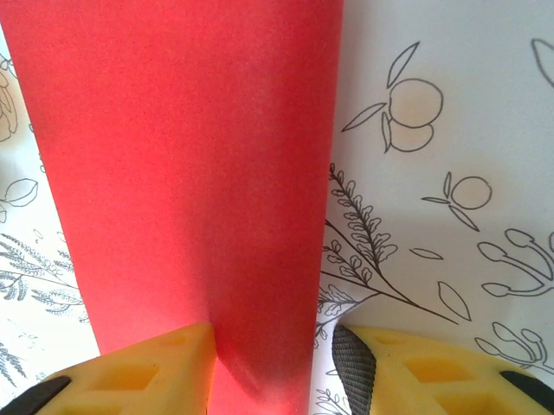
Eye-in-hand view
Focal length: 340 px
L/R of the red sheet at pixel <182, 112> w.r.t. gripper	Left.
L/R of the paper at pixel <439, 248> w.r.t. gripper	Right.
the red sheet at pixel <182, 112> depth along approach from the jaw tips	0.6 cm.
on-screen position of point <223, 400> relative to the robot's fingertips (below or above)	Below.
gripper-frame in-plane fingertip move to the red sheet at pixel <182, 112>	2.2 cm left; 5.9 cm up.
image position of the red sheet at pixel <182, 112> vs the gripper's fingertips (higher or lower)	Higher.
